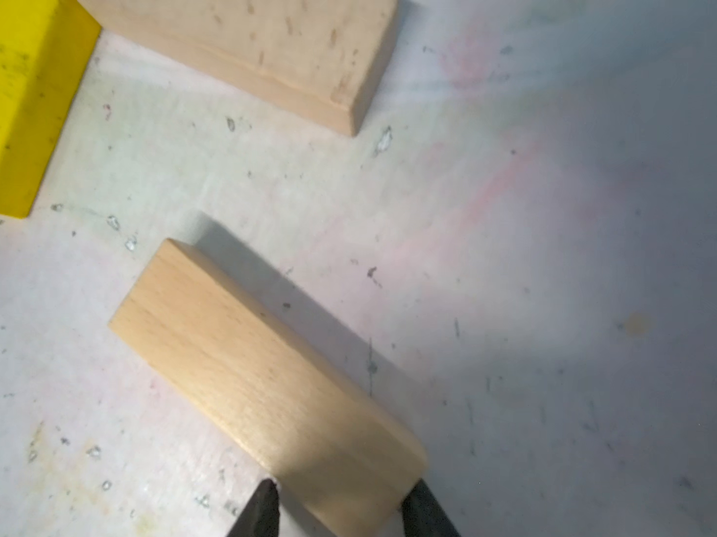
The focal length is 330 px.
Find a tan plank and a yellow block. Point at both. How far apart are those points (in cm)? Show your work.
Tan plank: at (342, 455), depth: about 8.5 cm
Yellow block: at (9, 76), depth: about 9.7 cm
Difference across the image: about 13.9 cm
Depth difference = 9.7 - 8.5 = 1.2 cm
Distance = sqrt(difference across the image^2 + depth difference^2) = sqrt(13.9^2 + 1.2^2) = 14.0 cm
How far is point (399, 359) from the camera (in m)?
0.099
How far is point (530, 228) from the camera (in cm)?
9.6
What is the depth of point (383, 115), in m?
0.100
